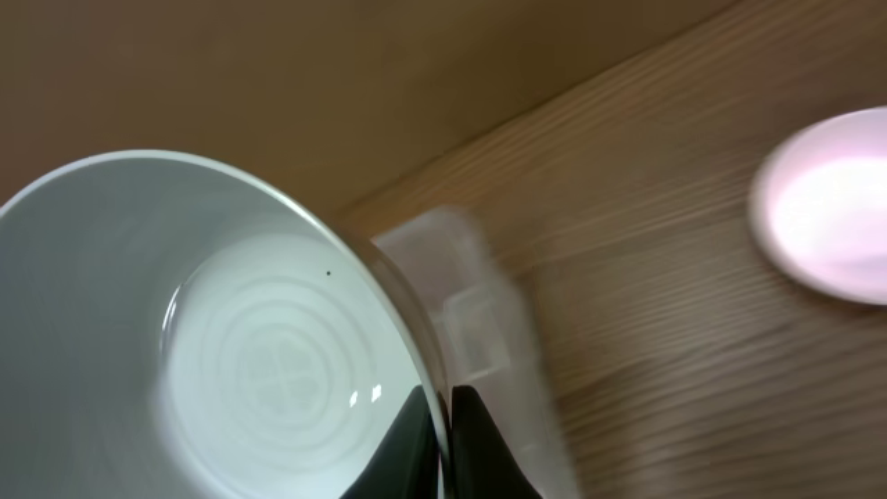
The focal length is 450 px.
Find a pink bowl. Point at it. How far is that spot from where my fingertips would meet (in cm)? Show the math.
Where the fingertips would meet: at (438, 413), depth ≈ 9.5 cm
Pink bowl: at (821, 182), depth ≈ 29.6 cm
Ahead = object depth − fingertip depth = 29.6 − 9.5 = 20.1 cm
Right of the fingertips ≈ 25.4 cm
Down from the fingertips ≈ -7.8 cm
Total distance = √(ahead² + right² + down²) = √(20.1² + 25.4² + (-7.8)²) = 33.3 cm
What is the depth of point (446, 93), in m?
0.40
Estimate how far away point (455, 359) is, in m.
0.41
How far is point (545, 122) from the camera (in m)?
0.44
